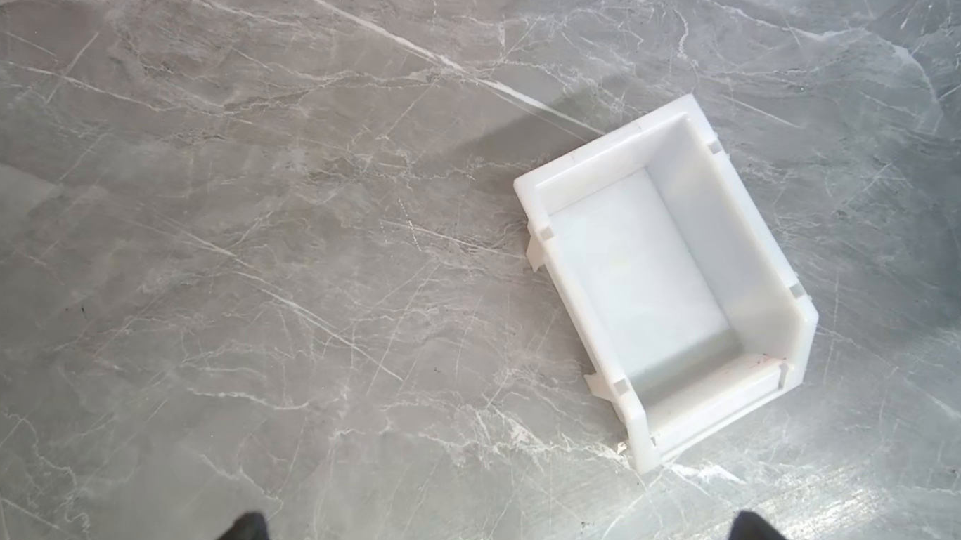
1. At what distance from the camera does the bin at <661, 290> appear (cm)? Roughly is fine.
Approximately 34 cm
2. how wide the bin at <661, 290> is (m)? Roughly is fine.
Approximately 0.12 m
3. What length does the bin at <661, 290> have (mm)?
Approximately 184 mm
